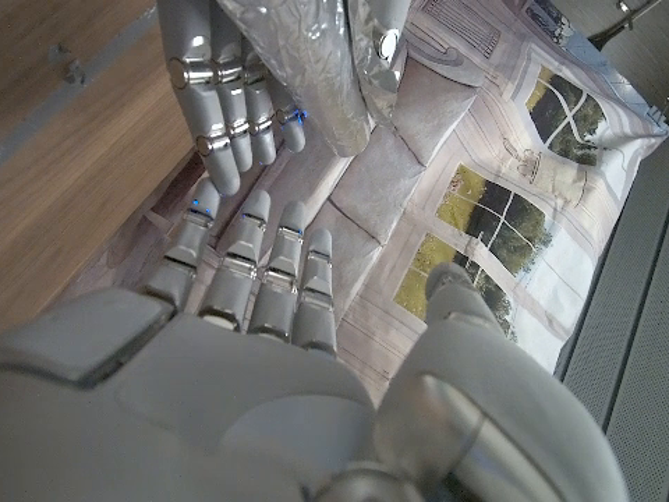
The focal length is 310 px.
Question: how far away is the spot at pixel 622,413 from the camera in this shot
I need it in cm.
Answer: About 119.0 cm

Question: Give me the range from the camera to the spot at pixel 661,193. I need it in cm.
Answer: About 152.2 cm

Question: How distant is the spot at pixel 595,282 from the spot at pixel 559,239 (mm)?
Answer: About 969 mm

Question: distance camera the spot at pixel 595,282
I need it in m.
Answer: About 1.439 m

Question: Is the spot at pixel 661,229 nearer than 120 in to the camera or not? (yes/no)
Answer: Yes

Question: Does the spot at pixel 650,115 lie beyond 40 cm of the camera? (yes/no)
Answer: Yes

